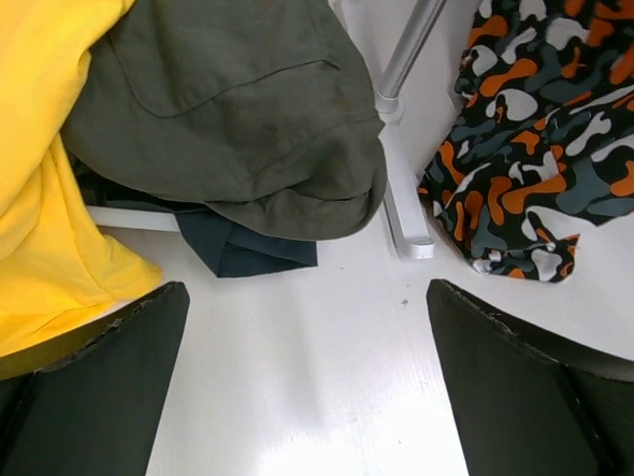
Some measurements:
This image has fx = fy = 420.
**Question:** Where along the depth axis is the worktop at (307, 408), counting from the camera?
**Answer:** approximately 357 mm

**Question:** Measure the straight-line distance from the worktop at (307, 408) to point (532, 358).
**Answer:** approximately 308 mm

**Question:** Camera-to-point (620, 183) range?
**Answer:** approximately 283 mm

**Question:** Could you figure out which of point (65, 3) and point (532, 358) is farther away?
**Answer:** point (65, 3)

**Question:** Which is closer: point (596, 190), point (500, 47)?
**Answer:** point (596, 190)

